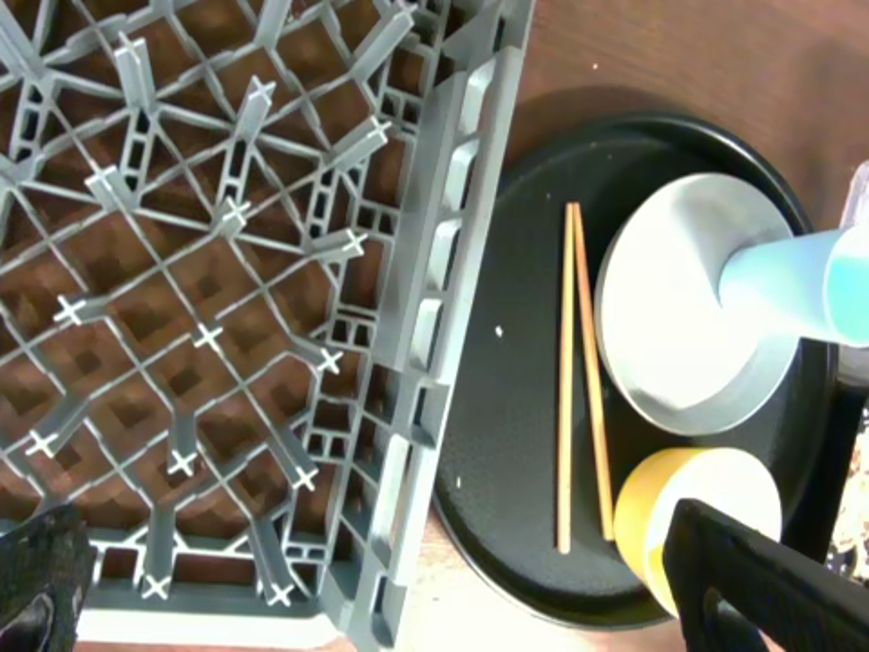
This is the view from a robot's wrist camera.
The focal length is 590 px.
Q: How much farther forward along the gripper's pointing direction is the light-blue cup than the fingertips?
a. 80.2 cm b. 55.8 cm c. 27.0 cm d. 38.8 cm
A: c. 27.0 cm
Q: Side offset from my fingertips to the light-blue cup?
a. right: 27.1 cm b. left: 27.1 cm
A: a. right: 27.1 cm
